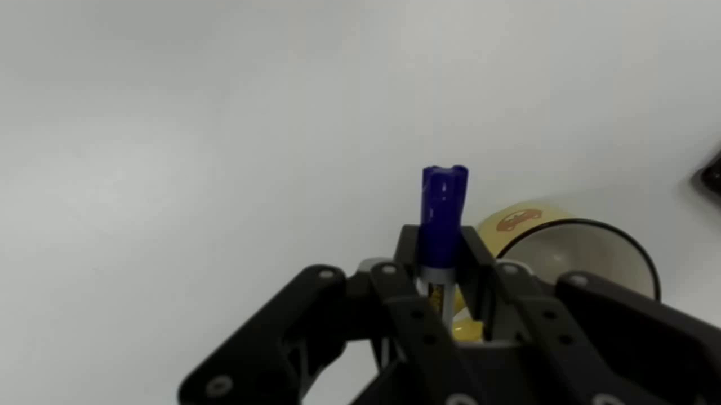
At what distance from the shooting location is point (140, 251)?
1.141 ft

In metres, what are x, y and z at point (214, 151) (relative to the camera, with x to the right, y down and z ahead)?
(-0.117, -0.042, 0.325)

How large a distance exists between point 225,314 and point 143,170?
13.7cm

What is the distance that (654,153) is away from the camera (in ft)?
0.961

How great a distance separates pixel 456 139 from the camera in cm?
30.5

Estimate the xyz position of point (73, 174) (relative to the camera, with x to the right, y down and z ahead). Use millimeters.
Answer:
(-238, -25, 341)

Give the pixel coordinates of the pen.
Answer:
[441, 233]

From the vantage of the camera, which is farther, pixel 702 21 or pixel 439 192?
pixel 702 21

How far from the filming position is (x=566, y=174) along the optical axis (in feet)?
0.989

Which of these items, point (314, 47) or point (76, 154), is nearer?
point (314, 47)

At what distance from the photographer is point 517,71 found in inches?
11.48

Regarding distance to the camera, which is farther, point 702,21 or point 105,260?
point 105,260

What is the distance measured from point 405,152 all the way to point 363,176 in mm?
37

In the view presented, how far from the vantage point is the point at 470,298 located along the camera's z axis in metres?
0.142

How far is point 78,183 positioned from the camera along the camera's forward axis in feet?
1.121

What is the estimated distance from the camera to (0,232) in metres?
0.358

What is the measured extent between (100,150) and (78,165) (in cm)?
2.4

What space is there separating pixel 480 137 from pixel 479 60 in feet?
0.177
